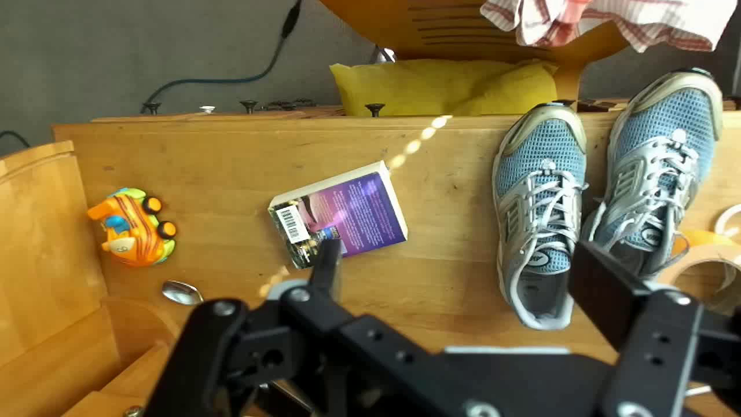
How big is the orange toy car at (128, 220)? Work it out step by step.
Actual span ≈ 12.1 cm
Edge pixels: (112, 193), (155, 264)
Span in pixels = sqrt((155 - 112)^2 + (264 - 193)^2) = 83 px
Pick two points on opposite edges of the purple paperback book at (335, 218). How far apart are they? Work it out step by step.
Actual span ≈ 17.2 cm
Edge pixels: (281, 236), (397, 199)
Span in pixels = sqrt((397 - 281)^2 + (236 - 199)^2) = 122 px
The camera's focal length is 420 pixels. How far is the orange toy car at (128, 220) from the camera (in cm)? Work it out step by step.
Distance from the camera = focal length * actual span / span in pixels = 420 * 12.1 / 83 = 61.2 cm
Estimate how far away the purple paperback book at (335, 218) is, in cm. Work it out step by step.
Distance from the camera = focal length * actual span / span in pixels = 420 * 17.2 / 122 = 59.2 cm
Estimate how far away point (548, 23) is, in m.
0.46
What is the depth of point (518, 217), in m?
0.48
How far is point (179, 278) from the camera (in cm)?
69.7
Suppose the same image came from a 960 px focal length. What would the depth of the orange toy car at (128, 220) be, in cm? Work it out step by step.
Distance from the camera = focal length * actual span / span in pixels = 960 * 12.1 / 83 = 140.0 cm
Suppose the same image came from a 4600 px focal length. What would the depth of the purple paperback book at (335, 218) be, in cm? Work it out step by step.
Distance from the camera = focal length * actual span / span in pixels = 4600 * 17.2 / 122 = 648.5 cm
